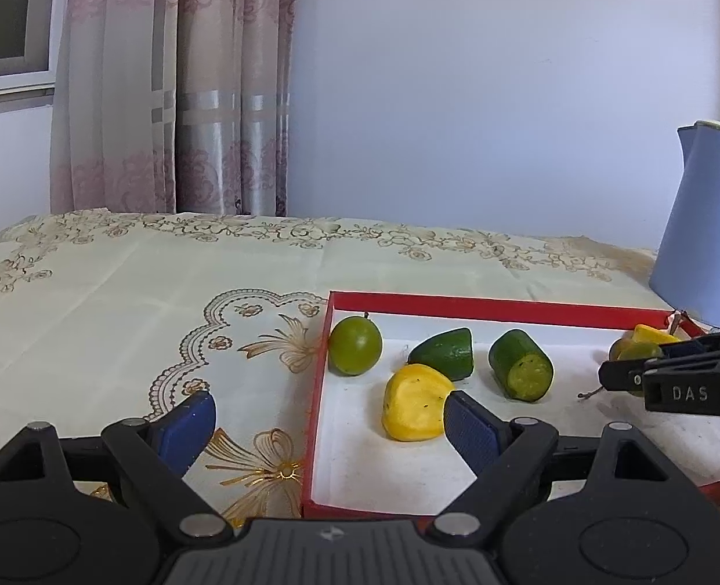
**Question:** Which sits further from the lens, the round green fruit at pixel (355,344) or the spot at (253,59)?
**Answer:** the spot at (253,59)

**Question:** Report the depth value at the red-rimmed white tray at pixel (450,306). (in inches) Round it.
**Answer:** 12 in

**Question:** Next: the curtain at pixel (170,65) or the spot at (306,214), which is closer to the camera?
**Answer:** the curtain at pixel (170,65)

**Question:** The red-rimmed white tray at pixel (450,306) to the curtain at pixel (170,65), how far, in inches? Round it.
**Answer:** 29 in

**Question:** The spot at (30,84) farther than the spot at (163,332) by, in inches? Round it.
**Answer:** 12 in

**Question:** Is the spot at (311,441) further away from the camera than the spot at (351,177)? Reply YES or NO.
**Answer:** NO

